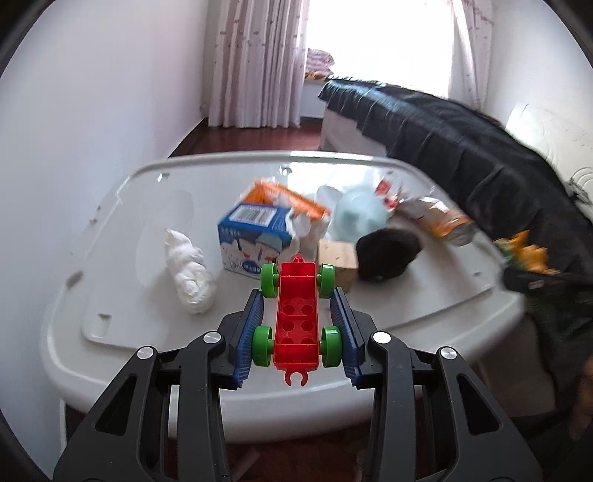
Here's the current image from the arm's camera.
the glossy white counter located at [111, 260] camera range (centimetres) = 20.7
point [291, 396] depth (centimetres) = 13.6
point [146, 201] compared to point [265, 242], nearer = point [265, 242]
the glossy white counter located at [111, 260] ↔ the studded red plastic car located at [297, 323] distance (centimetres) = 24.7
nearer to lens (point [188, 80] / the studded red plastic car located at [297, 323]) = studded red plastic car located at [297, 323]
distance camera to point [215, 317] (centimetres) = 18.4
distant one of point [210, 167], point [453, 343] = point [210, 167]
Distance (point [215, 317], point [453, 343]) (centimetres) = 22.9
